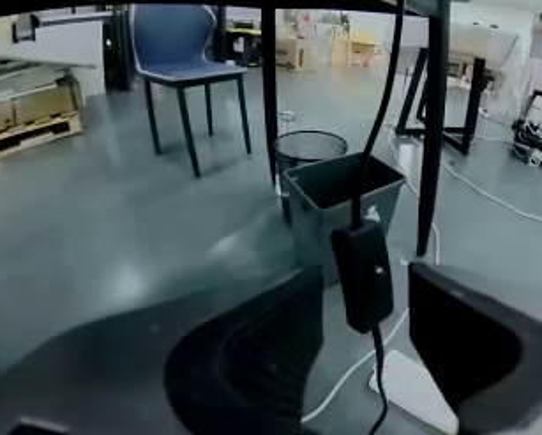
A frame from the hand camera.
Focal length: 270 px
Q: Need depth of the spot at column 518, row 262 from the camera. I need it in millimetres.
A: 654 millimetres
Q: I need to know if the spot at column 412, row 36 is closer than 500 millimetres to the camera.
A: no
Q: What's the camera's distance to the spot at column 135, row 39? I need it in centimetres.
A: 104.8 centimetres
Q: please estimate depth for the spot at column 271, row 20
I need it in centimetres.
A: 65.7 centimetres
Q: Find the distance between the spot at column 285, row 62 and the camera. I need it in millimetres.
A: 3482 millimetres
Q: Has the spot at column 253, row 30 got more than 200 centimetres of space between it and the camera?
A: yes
